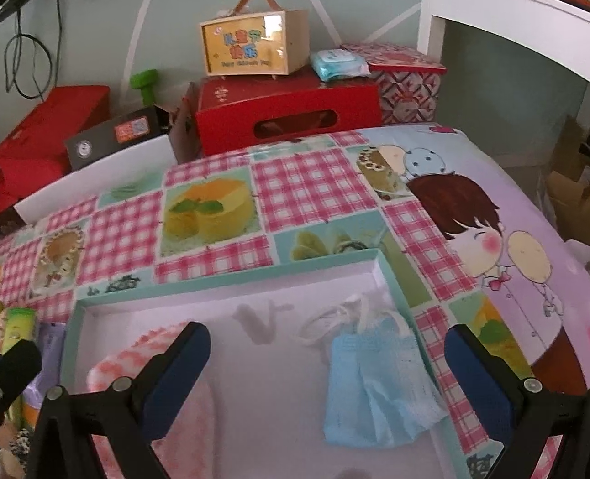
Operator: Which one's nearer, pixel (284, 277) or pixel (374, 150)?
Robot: pixel (284, 277)
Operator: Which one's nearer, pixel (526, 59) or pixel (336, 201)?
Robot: pixel (336, 201)
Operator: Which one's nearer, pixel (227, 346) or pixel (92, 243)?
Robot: pixel (227, 346)
